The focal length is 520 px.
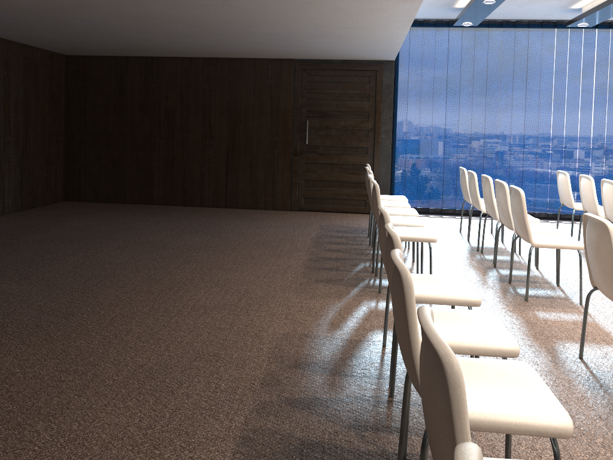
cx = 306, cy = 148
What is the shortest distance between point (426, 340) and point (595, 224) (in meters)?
2.11

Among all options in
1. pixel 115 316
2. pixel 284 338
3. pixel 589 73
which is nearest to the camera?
pixel 284 338

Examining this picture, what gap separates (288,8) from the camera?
497 cm

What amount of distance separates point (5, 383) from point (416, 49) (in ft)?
23.8

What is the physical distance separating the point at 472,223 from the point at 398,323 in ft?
21.4

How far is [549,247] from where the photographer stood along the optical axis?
13.8 ft

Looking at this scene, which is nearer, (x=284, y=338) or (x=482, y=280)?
(x=284, y=338)

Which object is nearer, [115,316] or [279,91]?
[115,316]

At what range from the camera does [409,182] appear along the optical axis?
853 centimetres

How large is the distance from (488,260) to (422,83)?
12.0 ft

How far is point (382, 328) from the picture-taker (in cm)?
352

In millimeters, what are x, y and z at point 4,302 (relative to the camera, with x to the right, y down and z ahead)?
(-2191, 1115, 3806)

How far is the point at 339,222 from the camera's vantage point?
7.59 meters

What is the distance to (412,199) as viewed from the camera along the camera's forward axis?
8.55 meters

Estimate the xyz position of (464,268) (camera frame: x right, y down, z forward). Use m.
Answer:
(1.57, 1.18, 5.20)

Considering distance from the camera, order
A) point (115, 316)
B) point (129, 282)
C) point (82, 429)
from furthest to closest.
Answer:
point (129, 282) → point (115, 316) → point (82, 429)

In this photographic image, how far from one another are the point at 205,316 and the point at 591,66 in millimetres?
7321

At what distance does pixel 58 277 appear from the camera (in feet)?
14.7

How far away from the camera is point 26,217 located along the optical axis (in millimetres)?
7283

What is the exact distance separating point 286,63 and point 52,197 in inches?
173

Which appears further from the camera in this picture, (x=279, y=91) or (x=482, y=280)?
(x=279, y=91)

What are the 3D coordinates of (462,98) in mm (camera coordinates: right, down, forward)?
(2496, -806, 8397)

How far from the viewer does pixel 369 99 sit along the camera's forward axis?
838cm
